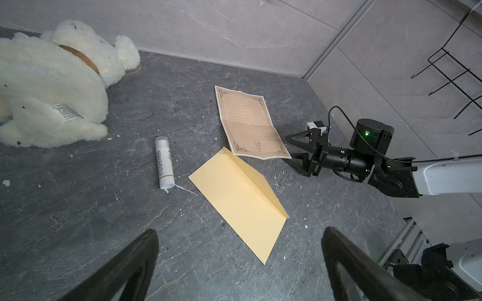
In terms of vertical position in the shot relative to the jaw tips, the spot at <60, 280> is further down.
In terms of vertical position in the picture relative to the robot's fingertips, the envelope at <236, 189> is further up.
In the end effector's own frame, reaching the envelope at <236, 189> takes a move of 0.5 centimeters to the left, 17.2 centimeters down and 23.4 centimeters forward.
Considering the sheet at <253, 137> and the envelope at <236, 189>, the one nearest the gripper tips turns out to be the envelope.
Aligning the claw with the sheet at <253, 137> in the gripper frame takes 4.1 centimeters to the right and 11.3 centimeters down.
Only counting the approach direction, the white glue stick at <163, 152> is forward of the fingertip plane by 22.5 centimeters.
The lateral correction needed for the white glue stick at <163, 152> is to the left.
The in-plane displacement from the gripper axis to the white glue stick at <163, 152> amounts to 14.7 centimeters to the left and 7.4 centimeters down.
